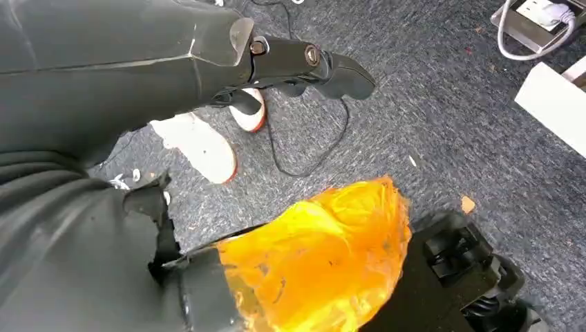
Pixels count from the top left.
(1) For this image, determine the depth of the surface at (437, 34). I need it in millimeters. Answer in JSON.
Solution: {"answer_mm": 577}
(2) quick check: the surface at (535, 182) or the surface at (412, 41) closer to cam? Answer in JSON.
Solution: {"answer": "surface at (535, 182)"}
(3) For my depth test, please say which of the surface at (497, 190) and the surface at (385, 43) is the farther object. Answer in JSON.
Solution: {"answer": "surface at (385, 43)"}
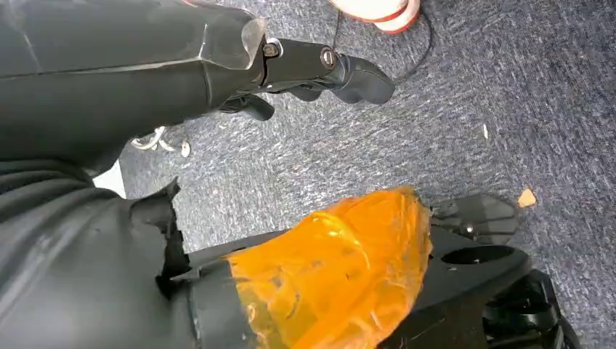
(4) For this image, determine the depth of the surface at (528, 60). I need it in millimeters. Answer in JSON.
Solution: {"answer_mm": 475}
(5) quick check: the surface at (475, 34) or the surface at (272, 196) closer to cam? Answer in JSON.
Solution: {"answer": "surface at (475, 34)"}
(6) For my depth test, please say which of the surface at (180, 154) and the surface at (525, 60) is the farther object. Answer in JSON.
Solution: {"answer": "surface at (180, 154)"}
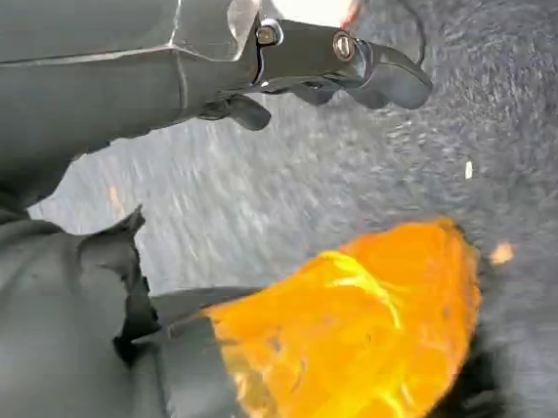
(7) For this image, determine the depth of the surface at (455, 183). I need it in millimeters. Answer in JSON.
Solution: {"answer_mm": 574}
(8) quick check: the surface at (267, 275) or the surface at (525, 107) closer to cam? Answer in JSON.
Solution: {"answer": "surface at (525, 107)"}
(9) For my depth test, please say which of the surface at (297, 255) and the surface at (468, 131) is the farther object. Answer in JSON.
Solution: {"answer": "surface at (297, 255)"}
